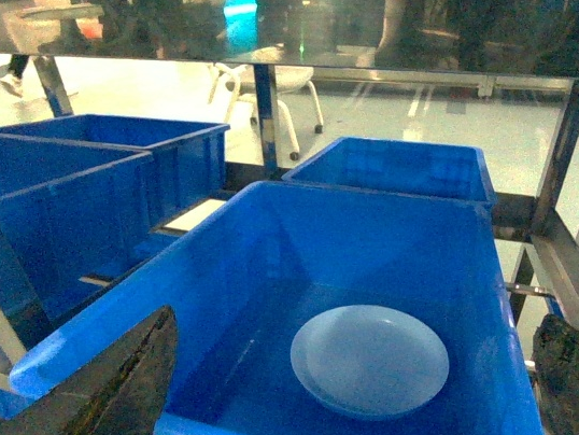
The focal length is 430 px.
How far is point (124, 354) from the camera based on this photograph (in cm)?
8.1

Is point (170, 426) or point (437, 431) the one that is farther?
point (437, 431)

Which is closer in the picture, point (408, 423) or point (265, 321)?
point (408, 423)

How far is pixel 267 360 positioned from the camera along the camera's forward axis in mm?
544

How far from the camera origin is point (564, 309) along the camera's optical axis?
0.696 meters

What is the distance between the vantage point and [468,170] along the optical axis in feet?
3.216

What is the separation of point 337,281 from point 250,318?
0.151 metres

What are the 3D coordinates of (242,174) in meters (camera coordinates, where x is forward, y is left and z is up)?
(1.209, 0.129, 0.118)

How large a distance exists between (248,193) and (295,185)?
0.074 meters

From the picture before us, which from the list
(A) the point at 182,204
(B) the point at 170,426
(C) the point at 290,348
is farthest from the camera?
(A) the point at 182,204

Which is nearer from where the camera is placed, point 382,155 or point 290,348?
point 290,348

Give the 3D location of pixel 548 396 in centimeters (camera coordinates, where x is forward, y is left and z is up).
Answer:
(8.9, -5.6, -3.9)

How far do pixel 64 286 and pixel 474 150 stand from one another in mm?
865

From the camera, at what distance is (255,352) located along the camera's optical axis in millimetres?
556

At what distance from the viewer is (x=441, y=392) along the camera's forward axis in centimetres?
48.3

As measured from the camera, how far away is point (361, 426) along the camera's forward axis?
1.492ft

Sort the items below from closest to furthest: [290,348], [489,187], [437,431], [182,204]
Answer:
[437,431] → [290,348] → [489,187] → [182,204]

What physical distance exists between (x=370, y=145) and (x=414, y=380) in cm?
67.3

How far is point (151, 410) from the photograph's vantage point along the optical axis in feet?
0.289

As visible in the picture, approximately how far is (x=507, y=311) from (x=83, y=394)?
35.9cm

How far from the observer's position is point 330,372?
1.690 ft

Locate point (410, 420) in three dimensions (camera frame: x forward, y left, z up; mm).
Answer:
(456, -131, -221)

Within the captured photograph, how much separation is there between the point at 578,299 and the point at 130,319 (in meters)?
0.705
